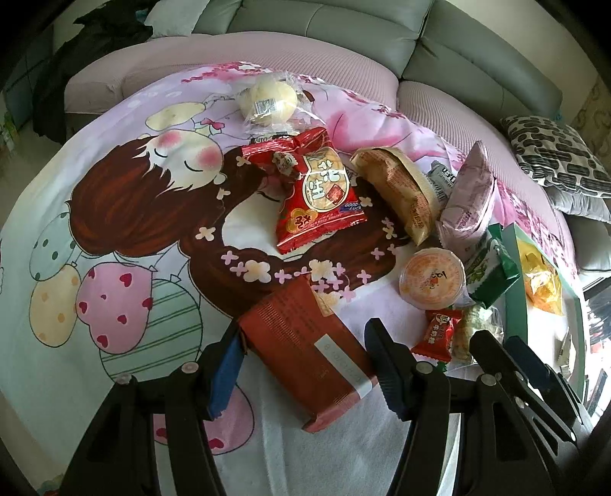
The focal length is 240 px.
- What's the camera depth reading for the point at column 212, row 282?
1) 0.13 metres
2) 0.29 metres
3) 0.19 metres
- 1)
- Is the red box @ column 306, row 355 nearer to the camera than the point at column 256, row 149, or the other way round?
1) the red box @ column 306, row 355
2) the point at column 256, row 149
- 1)
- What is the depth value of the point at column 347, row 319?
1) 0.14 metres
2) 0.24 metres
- 1)
